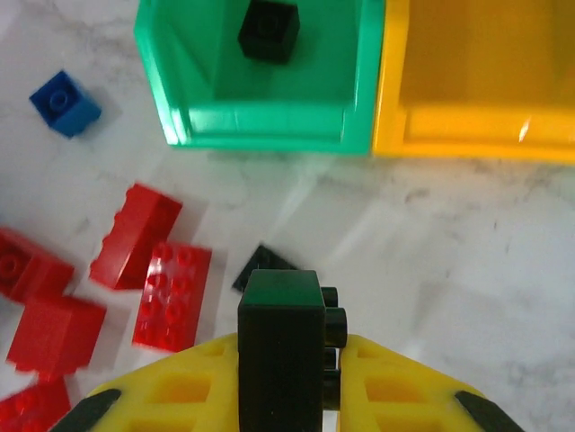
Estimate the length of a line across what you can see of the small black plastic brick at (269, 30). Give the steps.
Physical span ≈ 3.5 cm
Endpoints: (243, 25), (296, 36)
Span in pixels = √((296 − 243)² + (36 − 25)²) = 54 px
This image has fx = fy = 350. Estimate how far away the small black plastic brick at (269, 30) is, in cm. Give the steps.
Distance from the camera = focal length × physical span ÷ span in pixels = 350 × 3.5 ÷ 54 = 22.7 cm
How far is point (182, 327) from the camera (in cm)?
20.4
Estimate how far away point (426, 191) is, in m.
0.22
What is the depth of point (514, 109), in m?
0.17
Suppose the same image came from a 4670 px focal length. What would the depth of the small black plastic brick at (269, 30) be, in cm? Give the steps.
Distance from the camera = focal length × physical span ÷ span in pixels = 4670 × 3.5 ÷ 54 = 302.7 cm
